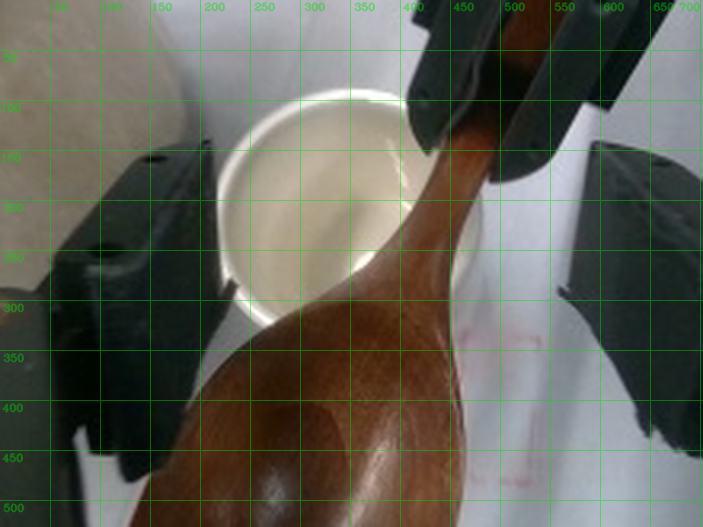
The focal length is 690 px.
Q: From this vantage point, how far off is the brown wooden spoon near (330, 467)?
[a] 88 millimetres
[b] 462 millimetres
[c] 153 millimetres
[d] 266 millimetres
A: a
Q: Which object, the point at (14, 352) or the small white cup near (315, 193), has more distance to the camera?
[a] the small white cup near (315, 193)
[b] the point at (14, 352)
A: a
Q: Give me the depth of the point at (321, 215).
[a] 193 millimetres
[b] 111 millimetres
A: a
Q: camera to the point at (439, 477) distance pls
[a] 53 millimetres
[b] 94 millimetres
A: b
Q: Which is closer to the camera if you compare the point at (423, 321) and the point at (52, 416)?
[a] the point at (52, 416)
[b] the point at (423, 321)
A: a
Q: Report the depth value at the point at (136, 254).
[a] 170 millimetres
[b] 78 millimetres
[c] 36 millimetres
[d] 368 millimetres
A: b
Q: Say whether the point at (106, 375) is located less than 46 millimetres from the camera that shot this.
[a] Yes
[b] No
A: b
